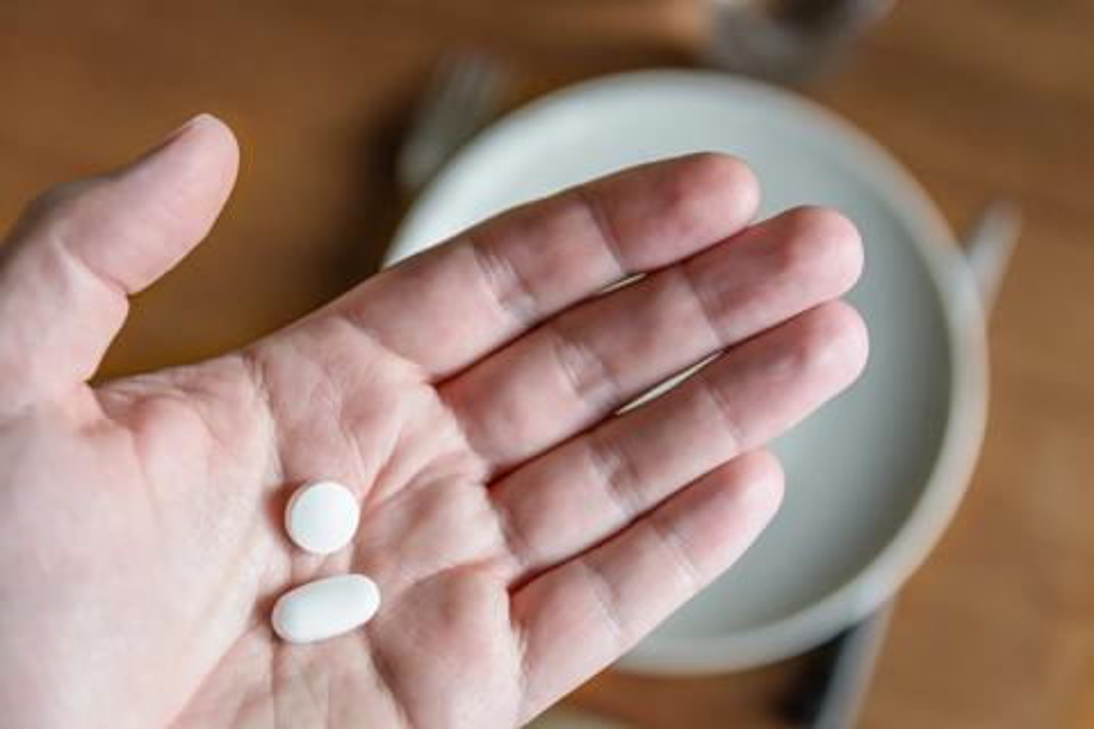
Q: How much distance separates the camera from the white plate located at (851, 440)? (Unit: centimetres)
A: 80.3 centimetres.
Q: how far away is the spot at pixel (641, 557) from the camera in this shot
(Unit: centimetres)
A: Approximately 68.6 centimetres.
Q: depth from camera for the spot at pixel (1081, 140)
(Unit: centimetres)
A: 84.1 centimetres.
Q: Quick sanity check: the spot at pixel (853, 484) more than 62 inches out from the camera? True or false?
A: false
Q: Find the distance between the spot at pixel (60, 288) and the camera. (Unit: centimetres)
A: 62.3 centimetres.
